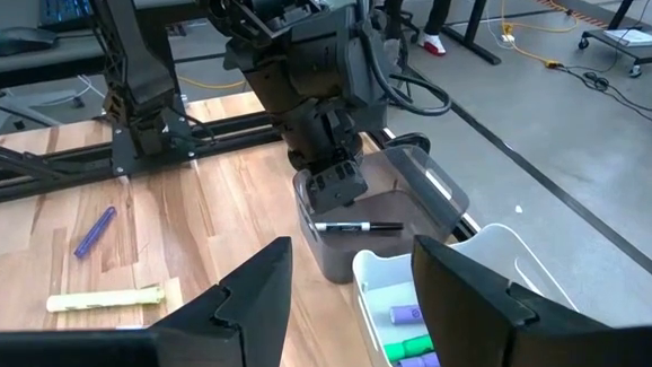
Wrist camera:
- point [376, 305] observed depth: 425 mm
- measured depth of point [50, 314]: 404 mm
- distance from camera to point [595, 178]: 1924 mm
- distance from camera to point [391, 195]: 561 mm
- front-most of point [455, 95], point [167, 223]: point [167, 223]
